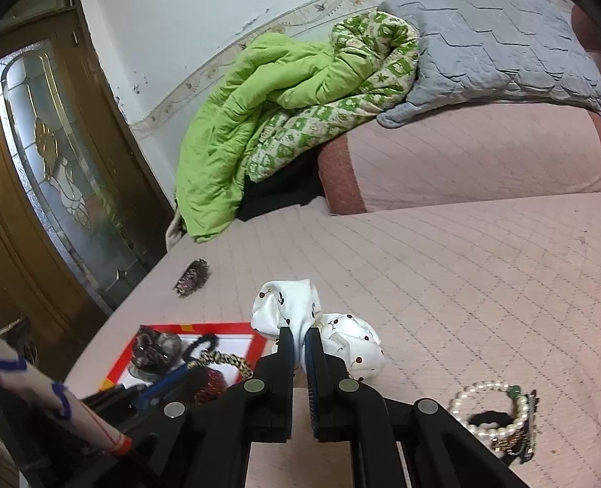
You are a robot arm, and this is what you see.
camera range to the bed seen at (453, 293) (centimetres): 26.5
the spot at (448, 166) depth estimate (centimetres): 43.4
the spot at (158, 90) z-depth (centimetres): 89.2
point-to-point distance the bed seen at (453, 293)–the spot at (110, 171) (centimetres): 127.6
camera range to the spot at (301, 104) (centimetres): 55.1
